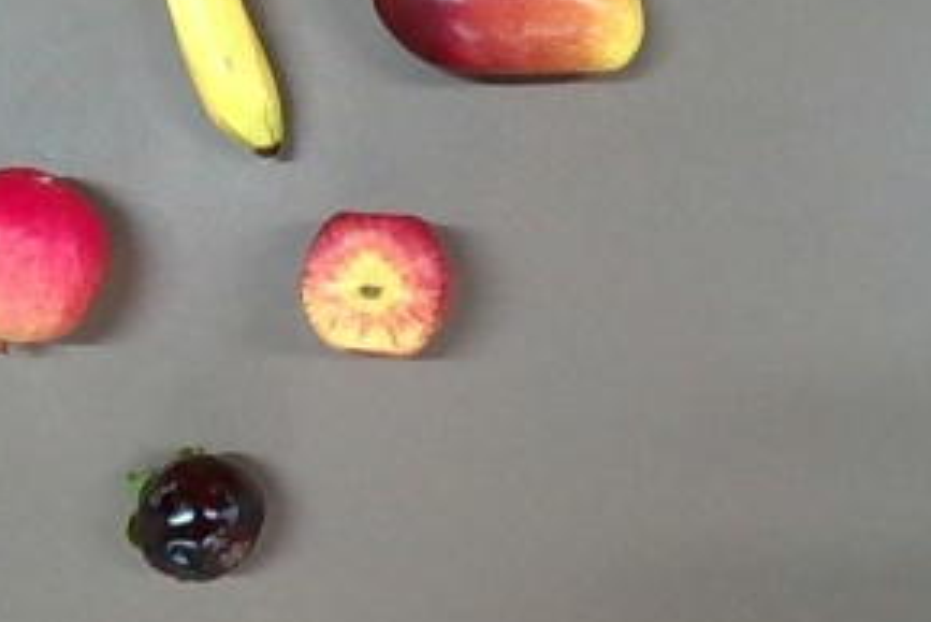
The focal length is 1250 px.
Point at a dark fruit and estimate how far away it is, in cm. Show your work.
Position in the image: (198, 517)
Endpoints: (132, 509), (264, 525)
Size in the image = sqrt((264 - 132)**2 + (525 - 509)**2) = 133 px
True size ~ 6.1 cm
Distance from the camera = focal length * true size / size in the image = 1250 * 6.1 / 133 = 57.3 cm
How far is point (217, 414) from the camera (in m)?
0.617
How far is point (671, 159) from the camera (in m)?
0.596
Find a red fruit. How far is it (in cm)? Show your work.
Position in the image: (27, 236)
Endpoints: (0, 169), (43, 341)
Size in the image = sqrt((43 - 0)**2 + (341 - 169)**2) = 177 px
True size ~ 7.8 cm
Distance from the camera = focal length * true size / size in the image = 1250 * 7.8 / 177 = 55.1 cm
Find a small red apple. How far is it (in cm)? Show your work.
Position in the image: (378, 275)
Endpoints: (301, 285), (452, 285)
Size in the image = 452 - 301 = 151 px
True size ~ 6.6 cm
Distance from the camera = focal length * true size / size in the image = 1250 * 6.6 / 151 = 54.6 cm
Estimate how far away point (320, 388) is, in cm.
61.5
